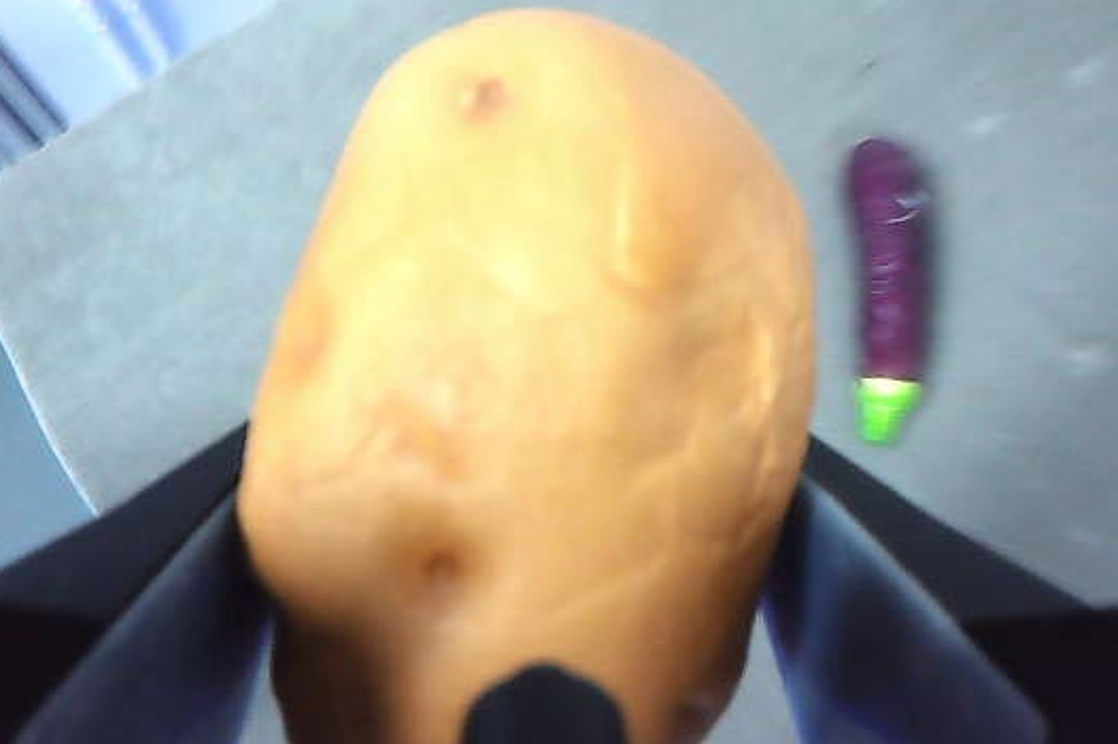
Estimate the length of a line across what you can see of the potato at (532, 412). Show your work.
Physical span ≈ 6.3 cm
Edges: (483, 692), (601, 22)
Apparent span = √((601 − 483)² + (692 − 22)²) = 680 px
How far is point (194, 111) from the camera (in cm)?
64.0
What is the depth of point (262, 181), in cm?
60.4
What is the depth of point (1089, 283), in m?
0.499
